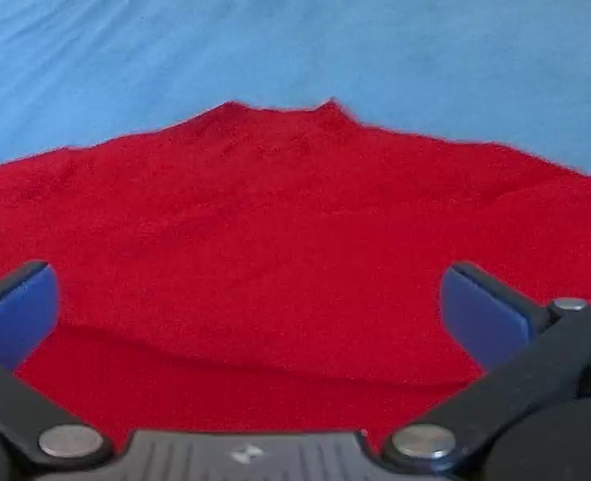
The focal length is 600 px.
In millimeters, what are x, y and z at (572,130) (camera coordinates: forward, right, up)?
(421, 215, 77)

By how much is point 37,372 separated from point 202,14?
18.27 inches

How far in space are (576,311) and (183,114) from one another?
1.419 ft

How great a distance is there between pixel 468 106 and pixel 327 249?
7.47 inches

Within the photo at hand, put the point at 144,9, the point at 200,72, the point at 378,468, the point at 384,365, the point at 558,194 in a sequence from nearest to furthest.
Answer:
the point at 378,468
the point at 384,365
the point at 558,194
the point at 200,72
the point at 144,9

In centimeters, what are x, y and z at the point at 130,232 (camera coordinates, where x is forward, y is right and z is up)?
(37.9, -10.7, 0.4)

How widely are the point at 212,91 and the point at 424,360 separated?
1.031ft

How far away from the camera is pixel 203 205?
394mm

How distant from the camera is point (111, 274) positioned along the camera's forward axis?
354 mm

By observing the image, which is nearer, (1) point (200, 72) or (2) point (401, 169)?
(2) point (401, 169)

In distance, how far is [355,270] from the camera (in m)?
0.342

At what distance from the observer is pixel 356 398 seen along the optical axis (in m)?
0.285

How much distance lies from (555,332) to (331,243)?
0.898 ft

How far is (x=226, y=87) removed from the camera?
50.8 cm

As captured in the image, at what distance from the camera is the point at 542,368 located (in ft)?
0.253

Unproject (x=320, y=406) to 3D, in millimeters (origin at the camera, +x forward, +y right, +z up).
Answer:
(283, 13, -81)

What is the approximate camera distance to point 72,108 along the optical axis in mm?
507

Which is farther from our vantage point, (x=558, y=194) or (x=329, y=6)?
(x=329, y=6)

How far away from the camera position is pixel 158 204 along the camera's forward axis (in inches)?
15.68

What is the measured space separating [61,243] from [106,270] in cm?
4.6

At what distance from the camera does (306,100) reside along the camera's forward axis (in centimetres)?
48.1

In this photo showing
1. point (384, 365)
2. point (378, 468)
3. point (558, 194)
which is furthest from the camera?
point (558, 194)
